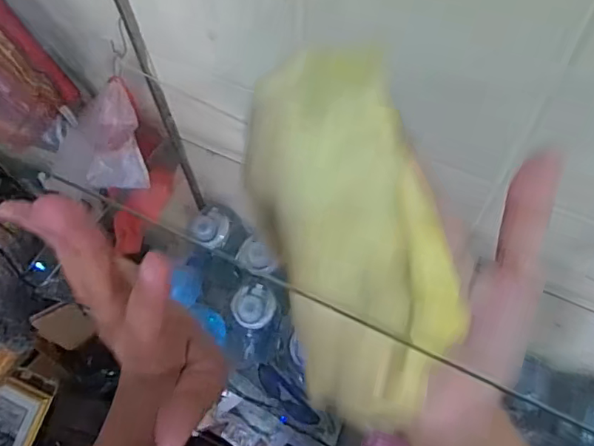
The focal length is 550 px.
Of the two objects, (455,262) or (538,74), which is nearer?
(455,262)

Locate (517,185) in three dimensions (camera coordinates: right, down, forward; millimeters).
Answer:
(91, -16, 230)

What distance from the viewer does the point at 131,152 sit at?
0.652 metres

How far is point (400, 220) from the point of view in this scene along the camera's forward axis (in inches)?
8.32

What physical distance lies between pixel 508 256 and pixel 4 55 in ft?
1.851

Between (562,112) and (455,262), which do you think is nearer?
(455,262)

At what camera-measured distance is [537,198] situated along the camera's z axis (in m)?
0.228

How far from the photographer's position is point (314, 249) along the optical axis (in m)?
0.214

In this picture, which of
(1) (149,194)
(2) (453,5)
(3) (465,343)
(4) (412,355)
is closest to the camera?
(4) (412,355)

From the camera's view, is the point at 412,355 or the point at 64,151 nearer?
the point at 412,355

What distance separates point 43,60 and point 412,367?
20.64 inches

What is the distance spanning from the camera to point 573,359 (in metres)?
0.728

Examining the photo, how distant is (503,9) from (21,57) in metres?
0.469

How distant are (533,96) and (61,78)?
17.66 inches

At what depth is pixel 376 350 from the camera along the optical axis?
203 millimetres

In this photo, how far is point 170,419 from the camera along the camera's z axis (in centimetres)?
21.3

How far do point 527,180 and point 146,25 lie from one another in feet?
1.501

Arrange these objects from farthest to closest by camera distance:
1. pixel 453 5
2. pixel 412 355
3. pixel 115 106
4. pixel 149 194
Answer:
pixel 149 194
pixel 115 106
pixel 453 5
pixel 412 355

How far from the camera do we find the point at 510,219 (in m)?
0.232

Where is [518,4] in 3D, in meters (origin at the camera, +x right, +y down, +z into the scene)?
(0.139, -0.137, 0.352)

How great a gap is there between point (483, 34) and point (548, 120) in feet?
0.246

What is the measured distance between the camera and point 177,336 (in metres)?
0.264

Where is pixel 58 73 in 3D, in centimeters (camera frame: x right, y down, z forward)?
(-24.8, -15.5, 56.4)
